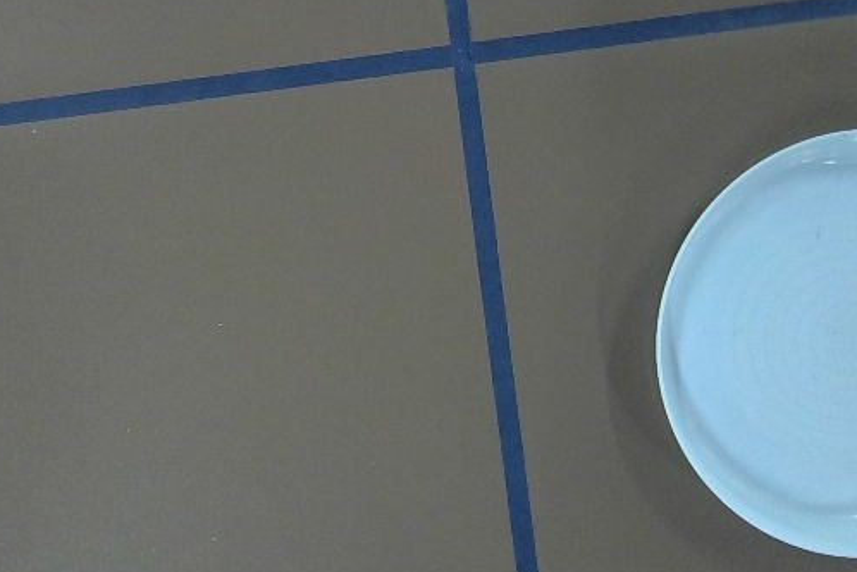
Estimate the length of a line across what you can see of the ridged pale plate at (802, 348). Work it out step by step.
Actual size ≈ 17.7 cm
Opposite edges: (783, 149), (783, 541)
Size in pixels = 541 - 149 = 392 px
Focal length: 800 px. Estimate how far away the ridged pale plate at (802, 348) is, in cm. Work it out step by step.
Distance = focal length · actual size / size in pixels = 800 · 17.7 / 392 = 36.1 cm
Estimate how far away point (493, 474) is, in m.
0.37
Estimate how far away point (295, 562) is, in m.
0.37
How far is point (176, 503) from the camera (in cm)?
37.4
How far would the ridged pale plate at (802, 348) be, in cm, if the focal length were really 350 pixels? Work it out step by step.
Distance = focal length · actual size / size in pixels = 350 · 17.7 / 392 = 15.8 cm
